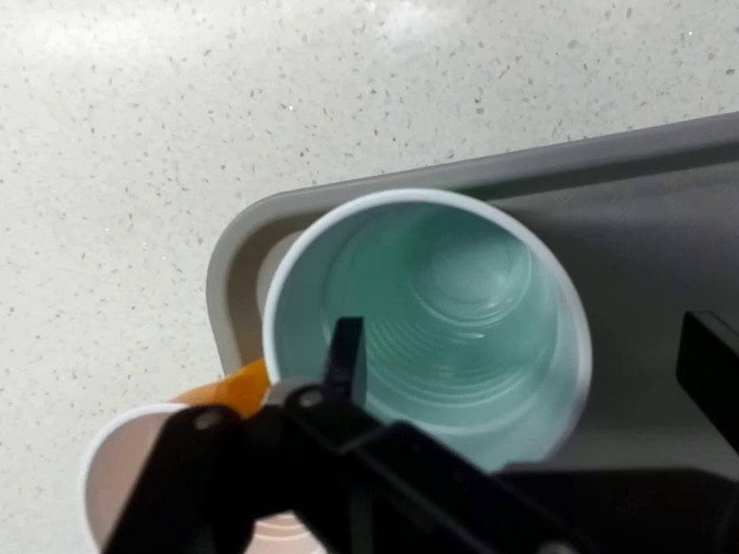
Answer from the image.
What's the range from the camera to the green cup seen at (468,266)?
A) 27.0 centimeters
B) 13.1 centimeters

A)

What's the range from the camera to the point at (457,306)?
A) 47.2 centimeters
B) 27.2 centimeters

B)

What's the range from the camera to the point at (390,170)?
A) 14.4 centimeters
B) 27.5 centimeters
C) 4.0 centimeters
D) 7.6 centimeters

B)

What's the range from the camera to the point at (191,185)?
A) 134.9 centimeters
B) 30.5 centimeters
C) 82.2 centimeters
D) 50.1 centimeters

B)

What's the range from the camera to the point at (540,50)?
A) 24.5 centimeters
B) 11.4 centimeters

A)

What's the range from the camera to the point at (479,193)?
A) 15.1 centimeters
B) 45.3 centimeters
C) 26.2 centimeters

C)

